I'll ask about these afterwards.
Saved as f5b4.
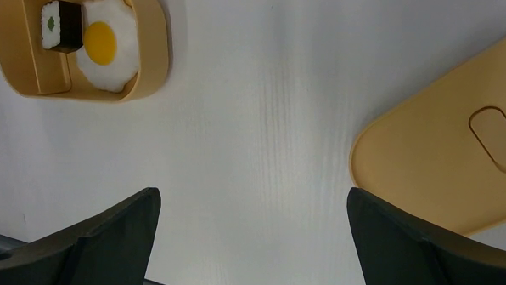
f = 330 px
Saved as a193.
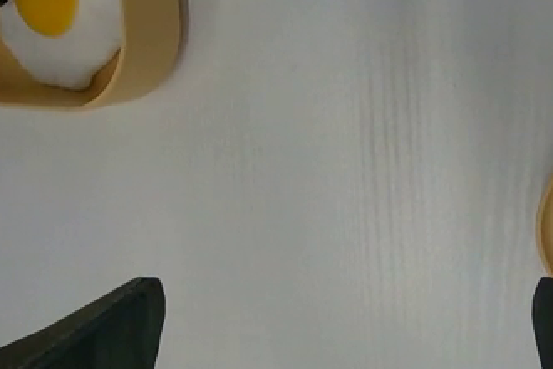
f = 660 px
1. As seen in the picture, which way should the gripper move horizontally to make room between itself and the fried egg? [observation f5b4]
right
